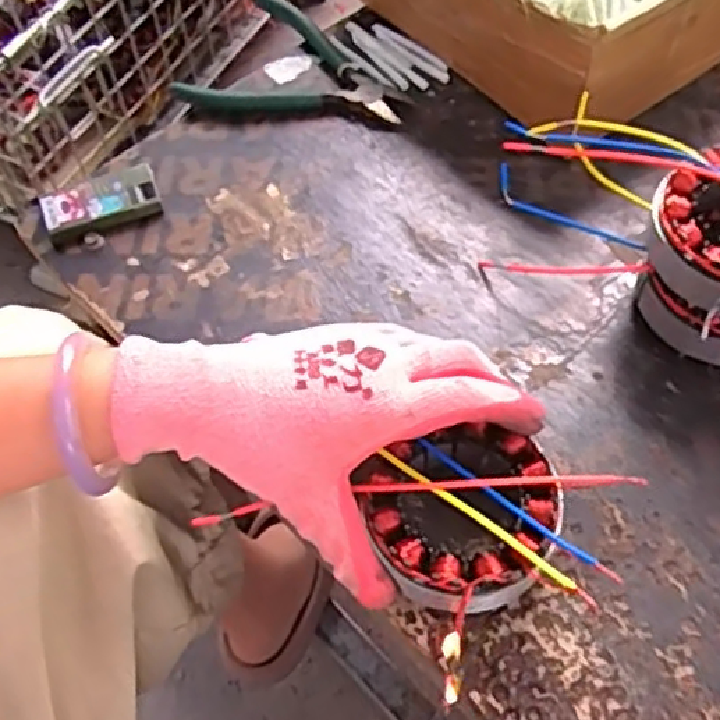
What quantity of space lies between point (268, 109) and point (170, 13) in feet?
2.258

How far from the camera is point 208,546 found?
0.567 meters

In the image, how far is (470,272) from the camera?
476 millimetres

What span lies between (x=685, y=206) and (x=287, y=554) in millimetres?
465

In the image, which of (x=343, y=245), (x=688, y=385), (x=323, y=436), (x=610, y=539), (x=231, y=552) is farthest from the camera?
(x=231, y=552)

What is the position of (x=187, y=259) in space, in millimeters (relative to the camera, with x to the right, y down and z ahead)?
(-99, -57, 489)

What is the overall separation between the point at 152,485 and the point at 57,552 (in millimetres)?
104

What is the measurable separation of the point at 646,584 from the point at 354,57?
37.7 centimetres

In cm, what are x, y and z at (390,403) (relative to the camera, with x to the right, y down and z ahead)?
(1.2, 1.8, 34.5)

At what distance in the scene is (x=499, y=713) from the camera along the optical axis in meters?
0.353

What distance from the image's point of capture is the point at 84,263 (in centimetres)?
49.6

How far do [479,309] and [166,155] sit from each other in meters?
0.224

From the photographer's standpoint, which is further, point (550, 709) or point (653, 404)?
point (653, 404)

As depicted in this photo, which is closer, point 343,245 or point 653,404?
point 653,404

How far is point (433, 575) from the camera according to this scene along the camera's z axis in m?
0.348

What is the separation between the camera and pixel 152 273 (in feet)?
1.589

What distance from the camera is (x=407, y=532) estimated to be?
14.39 inches

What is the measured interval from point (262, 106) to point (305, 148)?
45mm

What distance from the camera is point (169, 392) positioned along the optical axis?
337 millimetres

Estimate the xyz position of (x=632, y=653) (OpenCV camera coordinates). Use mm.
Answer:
(118, 127, 362)

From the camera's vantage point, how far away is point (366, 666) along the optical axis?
762 millimetres

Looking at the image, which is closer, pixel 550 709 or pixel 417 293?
pixel 550 709

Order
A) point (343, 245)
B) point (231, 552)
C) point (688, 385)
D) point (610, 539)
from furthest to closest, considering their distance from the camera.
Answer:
point (231, 552)
point (343, 245)
point (688, 385)
point (610, 539)
